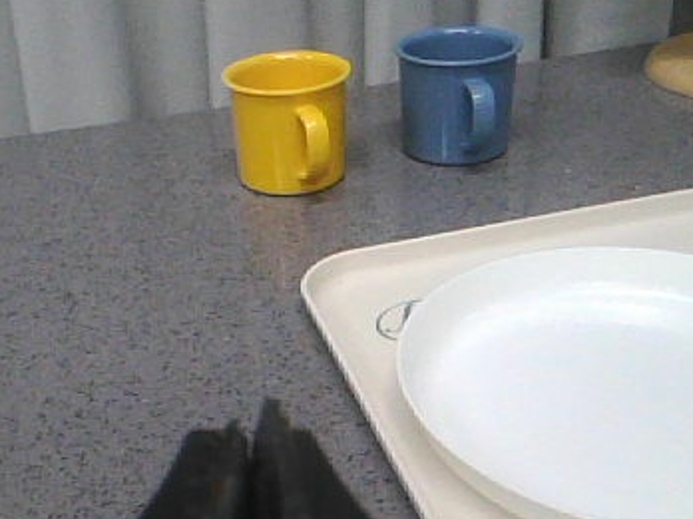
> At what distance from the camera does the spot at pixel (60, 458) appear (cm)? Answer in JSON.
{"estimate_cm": 37.9}
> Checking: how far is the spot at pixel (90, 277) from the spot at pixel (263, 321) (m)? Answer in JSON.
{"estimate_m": 0.109}
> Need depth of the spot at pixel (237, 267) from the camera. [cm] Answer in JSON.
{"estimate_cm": 51.8}
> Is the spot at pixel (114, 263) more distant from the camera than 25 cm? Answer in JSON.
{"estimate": true}
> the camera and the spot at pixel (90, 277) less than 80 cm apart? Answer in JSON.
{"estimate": true}
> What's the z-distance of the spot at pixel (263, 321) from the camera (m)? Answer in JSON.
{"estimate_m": 0.468}
